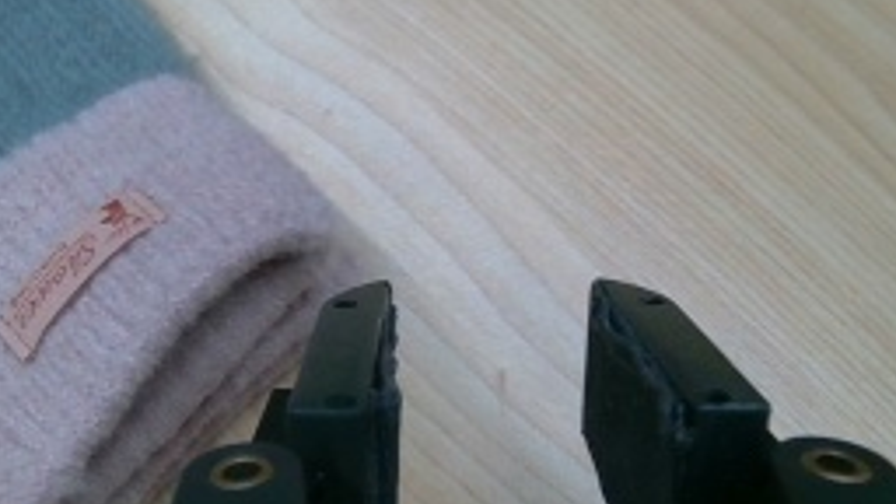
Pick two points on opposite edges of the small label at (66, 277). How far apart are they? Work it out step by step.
True size ≈ 3.1 cm
Endpoints: (6, 342), (143, 198)
Size in pixels = √((143 − 6)² + (342 − 198)²) = 199 px
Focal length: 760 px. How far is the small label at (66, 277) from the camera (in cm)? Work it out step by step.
Distance from the camera = focal length × true size / size in pixels = 760 × 3.1 / 199 = 11.8 cm
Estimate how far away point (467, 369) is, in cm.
16.5
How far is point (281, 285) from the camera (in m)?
0.139
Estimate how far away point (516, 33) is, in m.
0.199
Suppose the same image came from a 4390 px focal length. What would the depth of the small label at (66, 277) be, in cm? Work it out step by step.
Distance from the camera = focal length × true size / size in pixels = 4390 × 3.1 / 199 = 68.4 cm
